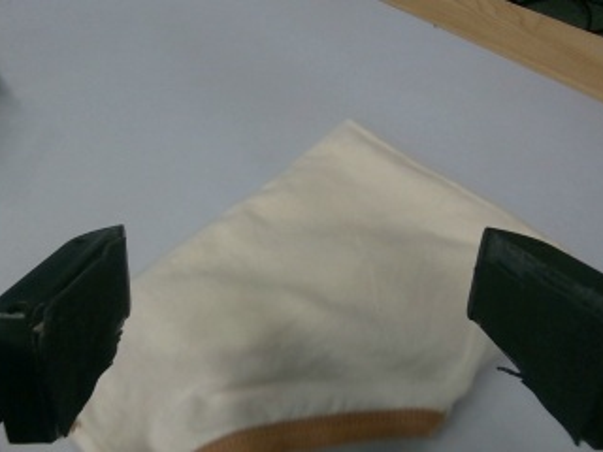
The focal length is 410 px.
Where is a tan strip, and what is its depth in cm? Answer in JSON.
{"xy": [351, 428], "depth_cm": 16.7}
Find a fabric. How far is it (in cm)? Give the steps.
Pixel: (304, 345)
Endpoints: (168, 256), (442, 418)
Apparent size = √((442 − 168)² + (418 − 256)²) = 318 px
Real size ≈ 15.7 cm
Depth = focal length × real size ÷ apparent size = 410 × 15.7 ÷ 318 = 20.2 cm
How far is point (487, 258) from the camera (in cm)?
8.6
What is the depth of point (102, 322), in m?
0.078
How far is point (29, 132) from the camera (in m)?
0.311
